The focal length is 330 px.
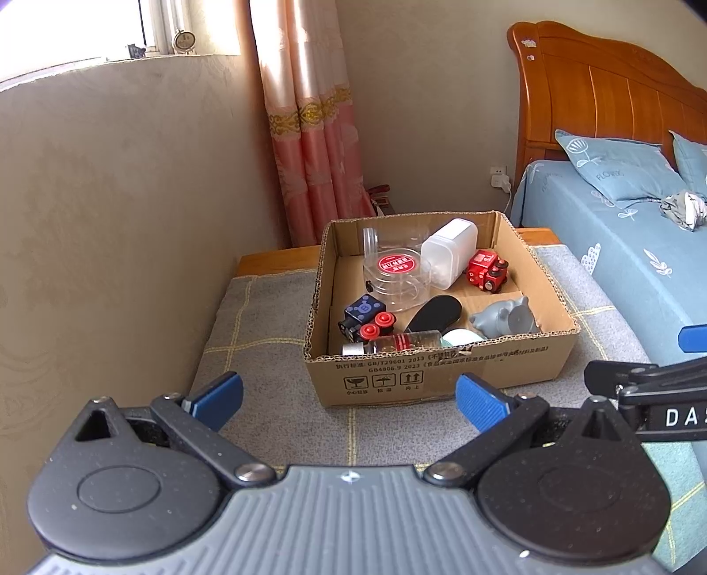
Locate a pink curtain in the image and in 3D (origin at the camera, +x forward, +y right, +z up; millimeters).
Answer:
(309, 132), at (652, -91, 359)

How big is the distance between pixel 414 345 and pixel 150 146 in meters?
0.354

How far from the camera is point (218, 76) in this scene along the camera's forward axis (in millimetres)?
449

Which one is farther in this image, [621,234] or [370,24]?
[370,24]

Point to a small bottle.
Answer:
(397, 343)

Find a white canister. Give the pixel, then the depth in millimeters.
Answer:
(448, 251), 366 millimeters

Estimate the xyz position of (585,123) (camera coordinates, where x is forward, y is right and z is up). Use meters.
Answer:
(0.982, 0.998, 0.735)

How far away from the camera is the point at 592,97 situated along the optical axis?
91.9 cm

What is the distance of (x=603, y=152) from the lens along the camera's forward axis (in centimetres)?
92.1

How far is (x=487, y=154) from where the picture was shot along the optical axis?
130.5cm

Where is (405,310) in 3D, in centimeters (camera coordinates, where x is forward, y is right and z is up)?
(37.7, 6.4, -1.6)

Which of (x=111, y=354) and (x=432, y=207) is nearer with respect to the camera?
(x=111, y=354)

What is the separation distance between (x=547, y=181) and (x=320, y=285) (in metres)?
1.075

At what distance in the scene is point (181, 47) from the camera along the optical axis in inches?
15.55

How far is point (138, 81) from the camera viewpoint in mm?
247

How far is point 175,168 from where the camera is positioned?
0.350 metres

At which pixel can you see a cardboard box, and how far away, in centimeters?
(442, 376), 27.5 centimeters

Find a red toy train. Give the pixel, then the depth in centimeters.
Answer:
(488, 270), 38.2 centimeters

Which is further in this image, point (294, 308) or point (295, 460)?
point (294, 308)

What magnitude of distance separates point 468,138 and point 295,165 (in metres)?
0.943

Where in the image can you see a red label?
[397,263]

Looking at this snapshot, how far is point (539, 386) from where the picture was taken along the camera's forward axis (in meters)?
0.293

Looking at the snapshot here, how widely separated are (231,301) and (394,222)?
25.7 cm
